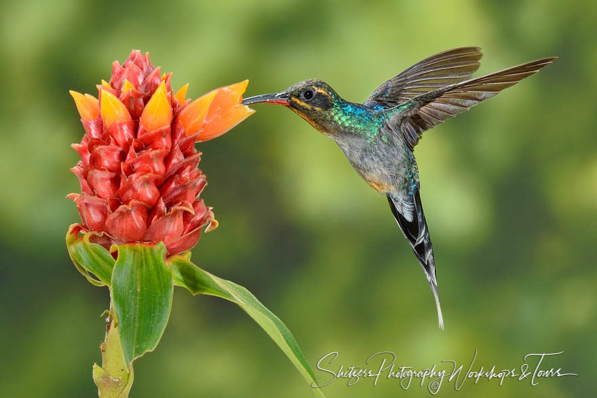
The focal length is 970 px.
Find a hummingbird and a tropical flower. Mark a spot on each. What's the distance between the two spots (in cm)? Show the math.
Hummingbird: pixel (399, 128), depth ≈ 43.2 cm
Tropical flower: pixel (148, 156), depth ≈ 32.8 cm
Difference across the image ≈ 9.7 cm
Depth difference = 43.2 - 32.8 = 10.4 cm
Straight-line distance = √(difference across the image² + depth difference²) = √(9.7² + 10.4²) = 14.2 cm
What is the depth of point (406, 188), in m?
0.43
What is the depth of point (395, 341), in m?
0.65
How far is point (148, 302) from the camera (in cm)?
32.3
